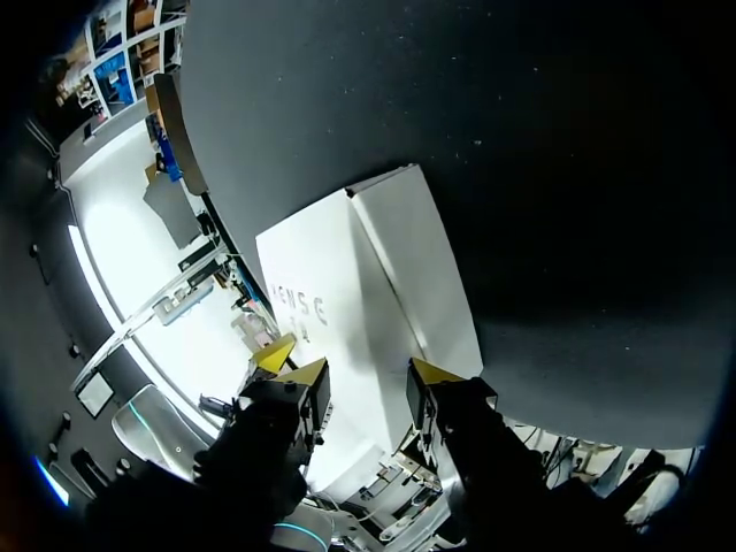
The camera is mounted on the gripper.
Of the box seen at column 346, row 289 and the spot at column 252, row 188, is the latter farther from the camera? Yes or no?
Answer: Yes
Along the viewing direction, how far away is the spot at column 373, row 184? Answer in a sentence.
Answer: Relative to the camera, the spot at column 373, row 184 sits at a depth of 9.0cm.
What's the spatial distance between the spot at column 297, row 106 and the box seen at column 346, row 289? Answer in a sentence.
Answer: The distance separating the spot at column 297, row 106 and the box seen at column 346, row 289 is roughly 13.1cm.
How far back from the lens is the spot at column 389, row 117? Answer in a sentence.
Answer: From where the picture was taken, the spot at column 389, row 117 is about 9.5cm away.
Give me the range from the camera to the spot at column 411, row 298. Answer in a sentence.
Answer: The estimated depth of the spot at column 411, row 298 from the camera is 10.0cm.
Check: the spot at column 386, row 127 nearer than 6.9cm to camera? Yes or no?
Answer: No
